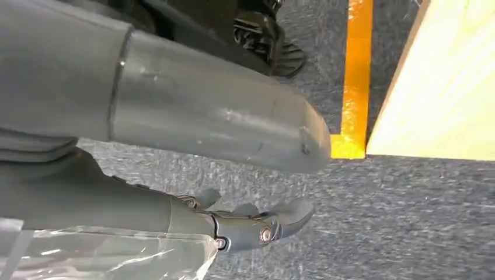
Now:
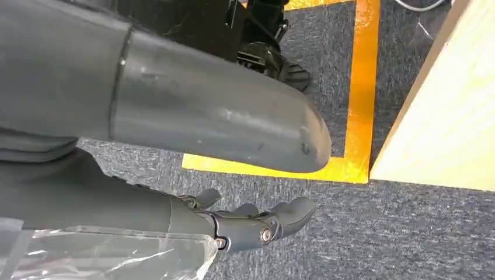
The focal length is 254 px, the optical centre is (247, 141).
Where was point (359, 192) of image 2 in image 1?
[356, 167]
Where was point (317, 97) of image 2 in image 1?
[313, 75]
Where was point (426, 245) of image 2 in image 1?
[421, 215]
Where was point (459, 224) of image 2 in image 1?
[453, 193]
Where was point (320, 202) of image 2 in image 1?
[318, 178]
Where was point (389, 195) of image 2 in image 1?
[385, 168]
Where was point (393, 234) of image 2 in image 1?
[389, 206]
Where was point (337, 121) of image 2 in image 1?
[333, 98]
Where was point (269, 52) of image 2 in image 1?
[266, 19]
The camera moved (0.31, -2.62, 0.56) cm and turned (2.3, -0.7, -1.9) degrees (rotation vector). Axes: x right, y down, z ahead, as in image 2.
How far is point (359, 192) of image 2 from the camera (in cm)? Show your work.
Match in image 1: (356, 167)
Lens distortion: small
With the camera's turn undone = (356, 167) rotated by (-2.3, 0.7, 1.9) degrees = (359, 181)
Parallax in y = 181 - 192 = -11 px
Pixels from centre = 181 - 141 = 40 px
Depth = (focal length * move down - pixels from centre * move ahead) / parallax = (254 * (-2.62) - 40 * 0.56) / (-11) = (-665.48 - 22.4) / (-11) = -687.88 / (-11) = 62.5 cm
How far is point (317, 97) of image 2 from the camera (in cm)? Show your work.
Match in image 1: (313, 75)
Lens distortion: small
With the camera's turn undone = (313, 75) rotated by (-2.3, 0.7, 1.9) degrees = (318, 88)
Parallax in y = 88 - 97 = -9 px, too small to triangulate
Estimated depth ~ 74.4 cm
